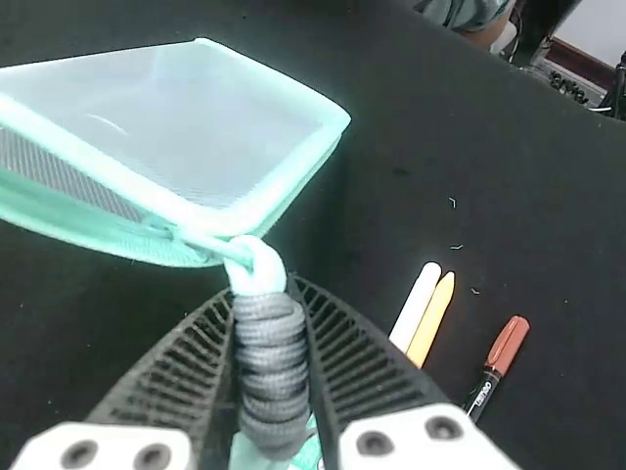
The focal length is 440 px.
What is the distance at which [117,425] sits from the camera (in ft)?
0.26

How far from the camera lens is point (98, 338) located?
9.10 inches

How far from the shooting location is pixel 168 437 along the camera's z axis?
0.07 m

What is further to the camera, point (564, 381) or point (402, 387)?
point (564, 381)

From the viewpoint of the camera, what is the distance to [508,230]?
0.995ft

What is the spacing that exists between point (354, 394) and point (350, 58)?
1.007 ft

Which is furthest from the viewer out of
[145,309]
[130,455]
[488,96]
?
[488,96]

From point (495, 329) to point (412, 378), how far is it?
0.665ft

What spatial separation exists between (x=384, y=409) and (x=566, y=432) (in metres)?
0.22

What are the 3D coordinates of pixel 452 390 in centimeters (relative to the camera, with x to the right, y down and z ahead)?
(7.4, 8.8, 25.1)

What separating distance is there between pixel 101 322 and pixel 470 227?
0.23 m

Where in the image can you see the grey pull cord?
(266, 363)

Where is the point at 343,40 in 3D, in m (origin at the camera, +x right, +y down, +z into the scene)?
(0.018, -0.154, 0.350)

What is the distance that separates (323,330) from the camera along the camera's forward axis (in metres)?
0.11

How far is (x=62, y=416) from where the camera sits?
213 millimetres

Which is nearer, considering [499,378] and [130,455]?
[130,455]

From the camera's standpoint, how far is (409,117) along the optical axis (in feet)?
1.08

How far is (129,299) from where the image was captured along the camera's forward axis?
0.24m
